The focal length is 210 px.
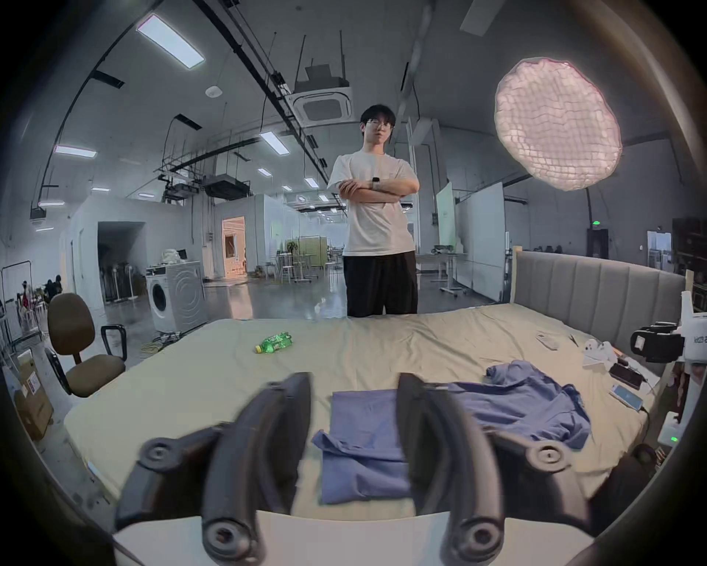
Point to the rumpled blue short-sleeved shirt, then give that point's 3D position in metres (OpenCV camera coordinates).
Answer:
[517,406], at (0.395, 0.298, 0.347)

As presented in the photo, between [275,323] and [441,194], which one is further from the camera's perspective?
[441,194]

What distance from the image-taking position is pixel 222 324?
3.565 feet

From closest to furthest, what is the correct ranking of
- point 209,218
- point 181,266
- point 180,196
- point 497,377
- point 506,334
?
point 497,377
point 506,334
point 181,266
point 180,196
point 209,218

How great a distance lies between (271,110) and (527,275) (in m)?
5.455

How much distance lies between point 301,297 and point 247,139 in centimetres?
438.8

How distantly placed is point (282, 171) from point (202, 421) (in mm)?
8196

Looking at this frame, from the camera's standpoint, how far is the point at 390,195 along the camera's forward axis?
97.2cm

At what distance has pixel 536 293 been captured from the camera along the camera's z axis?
921mm

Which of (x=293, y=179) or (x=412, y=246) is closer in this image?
(x=412, y=246)

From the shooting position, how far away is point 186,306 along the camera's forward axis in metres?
2.029

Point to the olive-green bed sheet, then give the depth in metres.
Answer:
(383, 345), 0.804 metres

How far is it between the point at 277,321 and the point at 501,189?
312.3cm

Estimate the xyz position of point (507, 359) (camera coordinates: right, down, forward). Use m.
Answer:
(0.537, 0.265, 0.577)

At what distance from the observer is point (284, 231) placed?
7.641 m

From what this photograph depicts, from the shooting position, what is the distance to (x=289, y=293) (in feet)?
14.655

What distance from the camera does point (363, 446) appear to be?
0.335m

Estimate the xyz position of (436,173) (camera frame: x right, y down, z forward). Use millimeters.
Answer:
(2524, -3390, 5559)

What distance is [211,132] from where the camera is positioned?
392.0 cm
